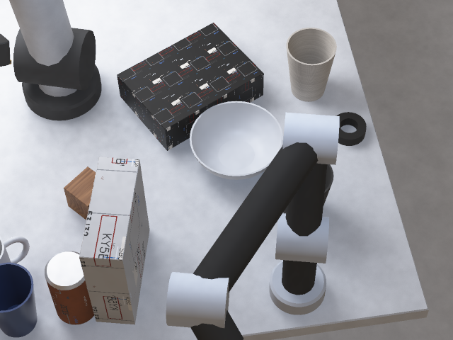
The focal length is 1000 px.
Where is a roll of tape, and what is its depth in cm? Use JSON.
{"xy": [354, 122], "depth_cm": 176.5}
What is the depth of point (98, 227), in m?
1.426
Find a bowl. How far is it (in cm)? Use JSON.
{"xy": [236, 139], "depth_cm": 175.8}
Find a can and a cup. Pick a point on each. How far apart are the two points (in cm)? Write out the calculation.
Can: pixel (69, 287), depth ≈ 146.3 cm
Cup: pixel (13, 297), depth ≈ 156.2 cm
Difference across the image ≈ 10.6 cm
Depth difference = 156.2 − 146.3 = 9.9 cm
Distance = √(difference across the image² + depth difference²) = √(10.6² + 9.9²) = 14.5 cm
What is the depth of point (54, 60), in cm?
169.2
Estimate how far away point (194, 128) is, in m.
1.715
